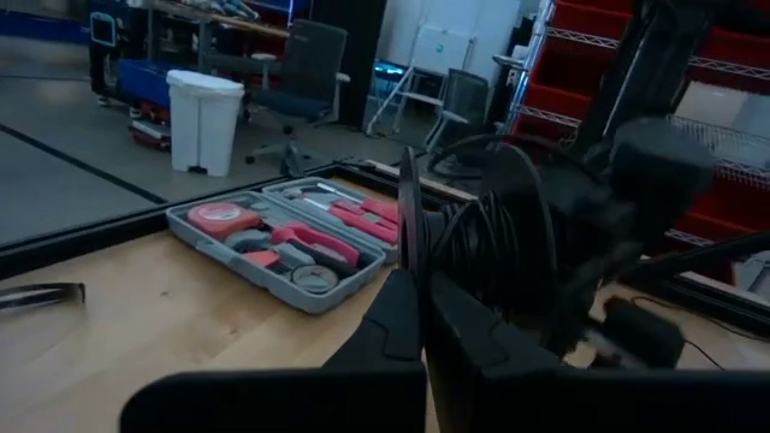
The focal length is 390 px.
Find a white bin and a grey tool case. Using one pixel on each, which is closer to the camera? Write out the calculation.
White bin: pixel (207, 95), depth ≈ 234.2 cm
Grey tool case: pixel (277, 211), depth ≈ 45.8 cm
Comparison: 45.8 < 234.2
Answer: grey tool case
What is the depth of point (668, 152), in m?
0.25
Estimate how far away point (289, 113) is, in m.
2.95
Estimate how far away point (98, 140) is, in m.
2.71
